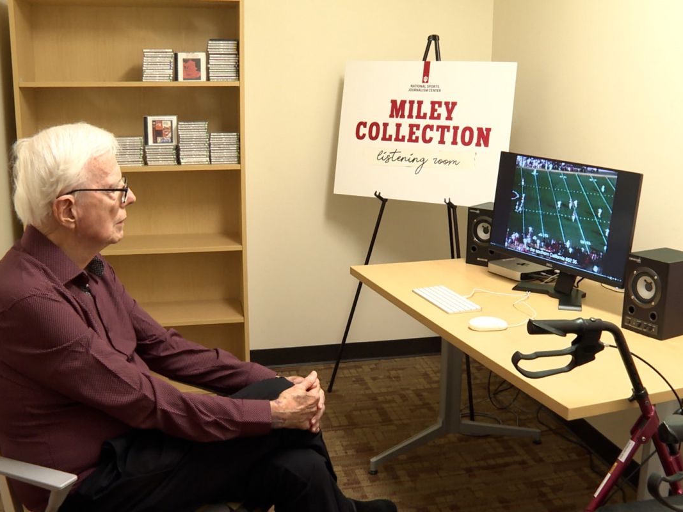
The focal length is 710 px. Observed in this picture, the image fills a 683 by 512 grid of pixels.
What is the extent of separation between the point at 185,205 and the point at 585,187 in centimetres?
190

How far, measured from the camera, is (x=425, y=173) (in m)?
3.30

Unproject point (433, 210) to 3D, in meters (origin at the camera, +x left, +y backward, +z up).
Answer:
(-0.49, -3.84, 0.24)

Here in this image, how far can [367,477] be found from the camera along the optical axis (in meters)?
2.74

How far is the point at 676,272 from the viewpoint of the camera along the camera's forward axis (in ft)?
6.73

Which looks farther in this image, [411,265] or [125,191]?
[411,265]

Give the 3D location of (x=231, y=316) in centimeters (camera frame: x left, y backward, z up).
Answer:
(51, -329, -28)

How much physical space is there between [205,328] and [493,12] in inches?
86.2

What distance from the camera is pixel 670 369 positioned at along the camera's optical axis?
1.83 m

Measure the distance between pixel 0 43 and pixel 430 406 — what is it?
246 cm

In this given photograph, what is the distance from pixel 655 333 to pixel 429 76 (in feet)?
5.47

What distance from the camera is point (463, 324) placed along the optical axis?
2166 mm

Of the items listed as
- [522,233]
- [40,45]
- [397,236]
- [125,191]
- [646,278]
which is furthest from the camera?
[397,236]

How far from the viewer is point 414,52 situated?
3.62 meters

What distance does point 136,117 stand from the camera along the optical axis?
10.8 ft

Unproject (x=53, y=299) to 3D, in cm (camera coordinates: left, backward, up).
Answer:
(62, -153, -9)

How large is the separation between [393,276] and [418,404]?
89 centimetres

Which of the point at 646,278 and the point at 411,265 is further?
the point at 411,265

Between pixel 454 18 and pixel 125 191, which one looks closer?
pixel 125 191

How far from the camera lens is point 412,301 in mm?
2400

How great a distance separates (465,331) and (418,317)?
0.21 meters

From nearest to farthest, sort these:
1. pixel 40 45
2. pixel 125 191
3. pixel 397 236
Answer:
pixel 125 191, pixel 40 45, pixel 397 236

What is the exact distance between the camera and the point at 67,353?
151cm
